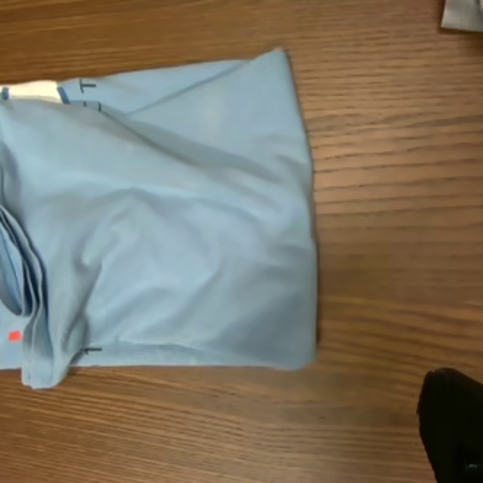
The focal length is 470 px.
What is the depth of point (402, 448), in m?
0.30
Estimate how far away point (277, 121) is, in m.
0.32
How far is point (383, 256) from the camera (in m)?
0.31
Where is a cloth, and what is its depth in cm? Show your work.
Position in the image: (77, 221)
Edge pixels: (66, 81), (74, 365)
Size in the image = √((74 − 66)² + (365 − 81)²) = 284 px
Actual size ≈ 21.5 cm
Distance from the camera = focal length × actual size ÷ size in the image = 470 × 21.5 ÷ 284 = 35.6 cm
